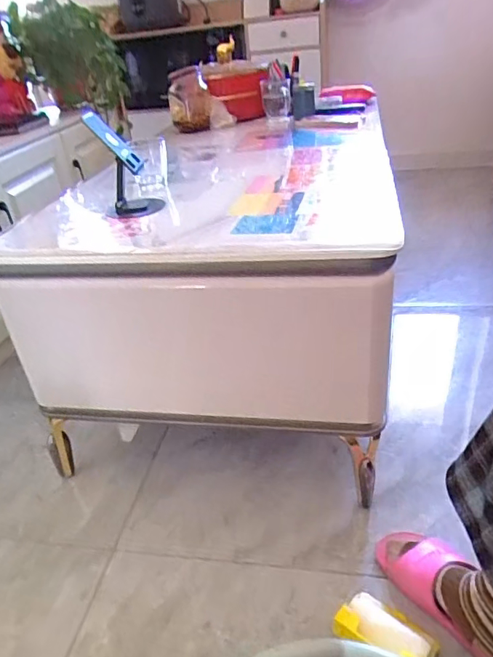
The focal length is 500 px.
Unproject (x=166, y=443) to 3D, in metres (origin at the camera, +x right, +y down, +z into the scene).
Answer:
(-0.155, 0.222, 0.971)

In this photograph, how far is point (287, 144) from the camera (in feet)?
3.569

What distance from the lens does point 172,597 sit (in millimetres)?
731

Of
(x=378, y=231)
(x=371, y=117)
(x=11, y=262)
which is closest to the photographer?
(x=378, y=231)

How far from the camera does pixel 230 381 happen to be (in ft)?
2.477

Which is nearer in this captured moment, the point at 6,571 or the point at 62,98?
the point at 6,571

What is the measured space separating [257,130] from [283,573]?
0.970 m

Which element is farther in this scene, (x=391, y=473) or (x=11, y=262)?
(x=391, y=473)

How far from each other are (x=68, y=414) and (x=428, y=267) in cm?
120.2

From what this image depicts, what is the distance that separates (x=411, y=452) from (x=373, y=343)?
0.345 meters

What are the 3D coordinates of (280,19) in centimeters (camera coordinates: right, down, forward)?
(11.3, -103.1, 168.1)

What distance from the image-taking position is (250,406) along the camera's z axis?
2.514ft

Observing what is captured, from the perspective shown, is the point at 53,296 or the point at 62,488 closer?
the point at 53,296

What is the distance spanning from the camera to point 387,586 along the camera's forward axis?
0.723 m

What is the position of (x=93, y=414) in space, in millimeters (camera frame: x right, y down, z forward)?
(-256, 144, 841)

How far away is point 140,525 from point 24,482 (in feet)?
0.861

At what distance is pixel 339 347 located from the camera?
69.3cm

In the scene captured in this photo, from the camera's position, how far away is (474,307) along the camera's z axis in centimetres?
132.8

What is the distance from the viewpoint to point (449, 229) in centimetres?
177.7

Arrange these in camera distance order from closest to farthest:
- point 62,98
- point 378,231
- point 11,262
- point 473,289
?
point 378,231, point 11,262, point 473,289, point 62,98

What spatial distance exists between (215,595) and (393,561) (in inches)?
10.22

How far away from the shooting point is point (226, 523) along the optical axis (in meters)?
0.837

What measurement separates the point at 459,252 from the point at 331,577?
4.012 feet
